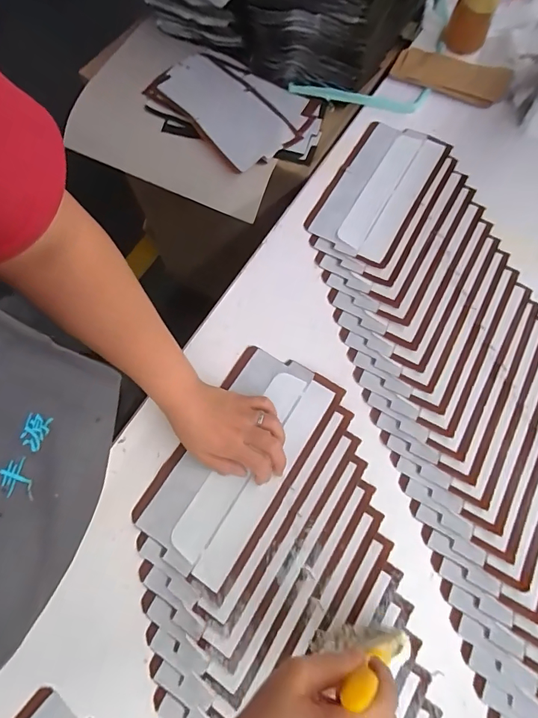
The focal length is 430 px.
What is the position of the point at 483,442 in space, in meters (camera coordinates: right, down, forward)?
(0.230, 0.088, 0.465)

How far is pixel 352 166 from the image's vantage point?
608 mm

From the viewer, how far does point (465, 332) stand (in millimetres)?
505

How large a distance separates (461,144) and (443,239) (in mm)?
235

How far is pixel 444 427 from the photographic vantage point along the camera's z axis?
1.559 feet

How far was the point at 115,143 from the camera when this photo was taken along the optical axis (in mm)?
713

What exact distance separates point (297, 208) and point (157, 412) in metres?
0.328

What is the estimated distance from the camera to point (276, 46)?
64.7 centimetres

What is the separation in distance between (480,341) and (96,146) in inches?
26.98

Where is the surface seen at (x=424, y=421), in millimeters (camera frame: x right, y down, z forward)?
(173, 68, 481)

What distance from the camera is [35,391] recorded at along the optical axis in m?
0.205

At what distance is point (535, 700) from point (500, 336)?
34.8 cm

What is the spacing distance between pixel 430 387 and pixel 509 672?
268mm

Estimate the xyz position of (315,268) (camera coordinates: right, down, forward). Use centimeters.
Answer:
(6.2, -12.0, 55.4)

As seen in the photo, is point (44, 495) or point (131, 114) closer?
point (44, 495)

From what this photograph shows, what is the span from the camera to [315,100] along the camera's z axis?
66.3cm

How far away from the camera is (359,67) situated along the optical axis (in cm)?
61.0

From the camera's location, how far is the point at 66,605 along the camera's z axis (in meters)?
0.440

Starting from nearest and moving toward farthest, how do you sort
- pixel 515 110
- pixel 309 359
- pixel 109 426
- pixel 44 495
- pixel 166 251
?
pixel 44 495, pixel 109 426, pixel 309 359, pixel 515 110, pixel 166 251

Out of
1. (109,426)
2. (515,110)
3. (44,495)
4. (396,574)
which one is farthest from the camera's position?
(515,110)

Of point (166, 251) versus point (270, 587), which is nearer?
point (270, 587)

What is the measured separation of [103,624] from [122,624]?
1.8 centimetres

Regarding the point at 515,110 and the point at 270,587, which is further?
the point at 515,110
